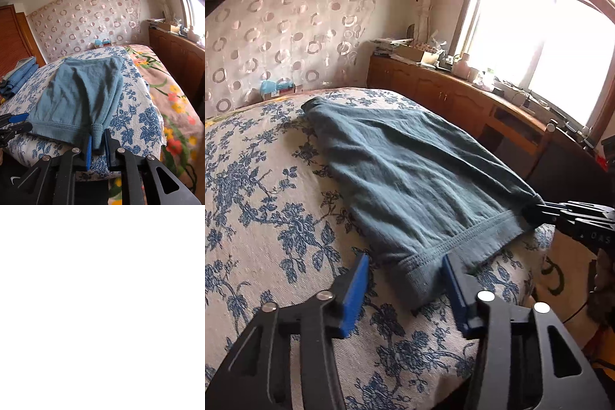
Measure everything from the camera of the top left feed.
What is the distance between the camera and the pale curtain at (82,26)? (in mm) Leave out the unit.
1475

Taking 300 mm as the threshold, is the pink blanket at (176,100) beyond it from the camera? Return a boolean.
True

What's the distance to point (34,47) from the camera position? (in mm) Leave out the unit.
1539

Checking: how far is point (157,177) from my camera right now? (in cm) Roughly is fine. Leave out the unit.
4

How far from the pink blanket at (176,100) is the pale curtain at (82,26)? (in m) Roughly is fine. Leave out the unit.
1.93

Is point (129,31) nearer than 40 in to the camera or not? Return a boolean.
False

